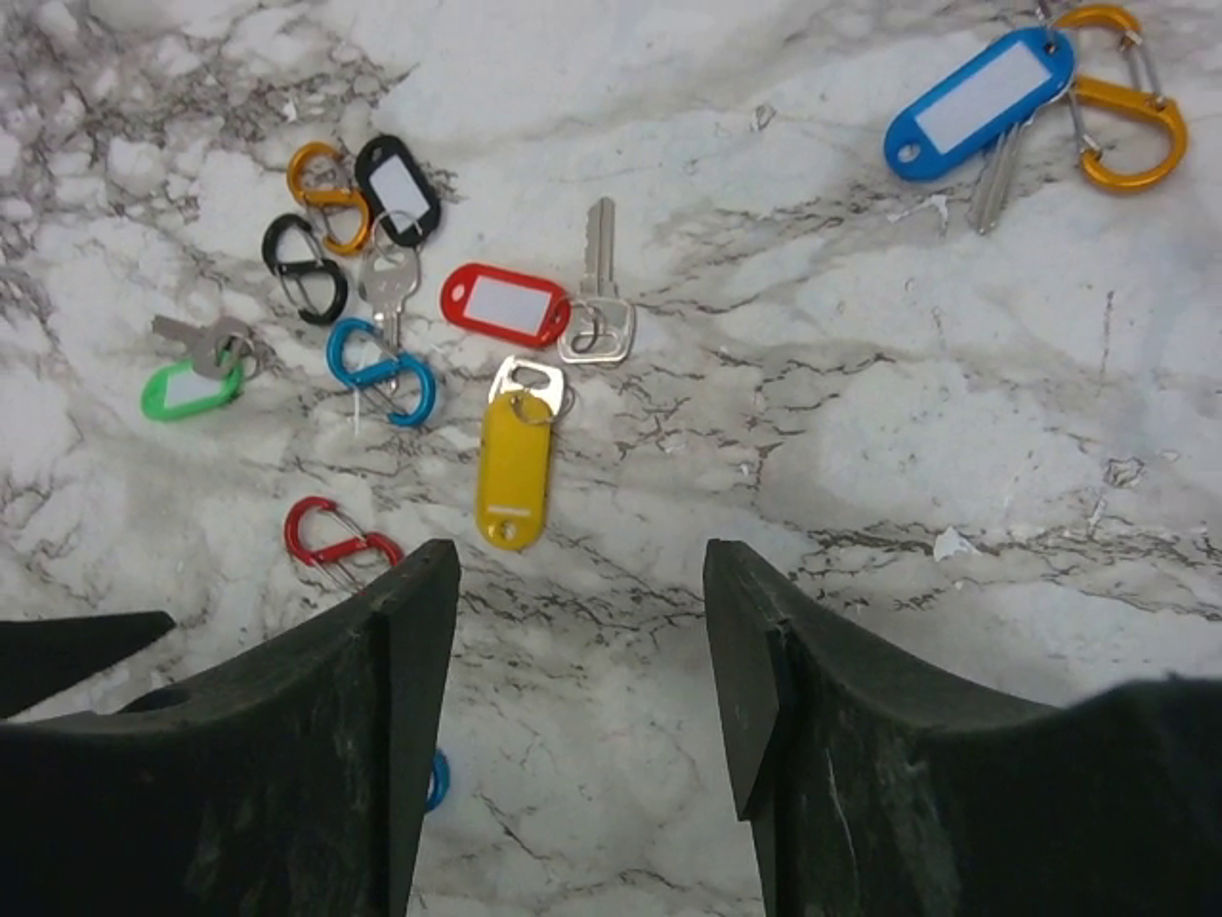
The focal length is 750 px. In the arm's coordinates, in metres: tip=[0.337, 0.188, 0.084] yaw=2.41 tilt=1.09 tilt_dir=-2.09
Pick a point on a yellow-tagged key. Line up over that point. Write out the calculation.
Yellow-tagged key: at (514, 474)
Where the gripper would land: (677, 564)
Offset right in the image ~ -0.049 m
Offset up in the image ~ 0.027 m
Image right, in the arm's axes = (cos(yaw), sin(yaw)) = (cos(2.41), sin(2.41)) = (-0.744, 0.668)
Image up, in the arm's axes = (-sin(yaw), cos(yaw)) = (-0.668, -0.744)
Move = offset right * image right + offset up * image up = -0.049 * (-0.744, 0.668) + 0.027 * (-0.668, -0.744) = (0.018, -0.053) m
New position = tip + move = (0.337, 0.188) + (0.018, -0.053) = (0.355, 0.135) m
Distance to move = sqrt(0.018**2 + (-0.053)**2) = 0.056 m
Lined up to begin with (within 0.02 m)? 0.056 >= 0.02, so no
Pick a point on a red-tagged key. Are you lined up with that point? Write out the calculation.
Red-tagged key: at (506, 304)
Where the gripper would land: (677, 564)
Offset right in the image ~ -0.052 m
Offset up in the image ~ 0.082 m
Image right, in the arm's axes = (cos(yaw), sin(yaw)) = (cos(2.41), sin(2.41)) = (-0.744, 0.668)
Image up, in the arm's axes = (-sin(yaw), cos(yaw)) = (-0.668, -0.744)
Move = offset right * image right + offset up * image up = -0.052 * (-0.744, 0.668) + 0.082 * (-0.668, -0.744) = (-0.016, -0.096) m
New position = tip + move = (0.337, 0.188) + (-0.016, -0.096) = (0.321, 0.092) m
Distance to move = sqrt((-0.016)**2 + (-0.096)**2) = 0.097 m
Lined up (within 0.02 m)? 0.097 >= 0.02, so no
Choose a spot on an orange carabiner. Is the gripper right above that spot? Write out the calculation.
Orange carabiner: at (1123, 96)
Where the gripper would land: (677, 564)
Offset right in the image ~ 0.119 m
Offset up in the image ~ 0.113 m
Image right, in the arm's axes = (cos(yaw), sin(yaw)) = (cos(2.41), sin(2.41)) = (-0.744, 0.668)
Image up, in the arm's axes = (-sin(yaw), cos(yaw)) = (-0.668, -0.744)
Move = offset right * image right + offset up * image up = 0.119 * (-0.744, 0.668) + 0.113 * (-0.668, -0.744) = (-0.164, -0.005) m
New position = tip + move = (0.337, 0.188) + (-0.164, -0.005) = (0.173, 0.183) m
Distance to move = sqrt((-0.164)**2 + (-0.005)**2) = 0.164 m
Lined up (within 0.02 m)? 0.164 >= 0.02, so no
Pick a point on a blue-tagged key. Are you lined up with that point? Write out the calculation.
Blue-tagged key: at (978, 106)
Where the gripper would land: (677, 564)
Offset right in the image ~ 0.088 m
Offset up in the image ~ 0.116 m
Image right, in the arm's axes = (cos(yaw), sin(yaw)) = (cos(2.41), sin(2.41)) = (-0.744, 0.668)
Image up, in the arm's axes = (-sin(yaw), cos(yaw)) = (-0.668, -0.744)
Move = offset right * image right + offset up * image up = 0.088 * (-0.744, 0.668) + 0.116 * (-0.668, -0.744) = (-0.143, -0.028) m
New position = tip + move = (0.337, 0.188) + (-0.143, -0.028) = (0.194, 0.160) m
Distance to move = sqrt((-0.143)**2 + (-0.028)**2) = 0.146 m
Lined up (within 0.02 m)? 0.146 >= 0.02, so no
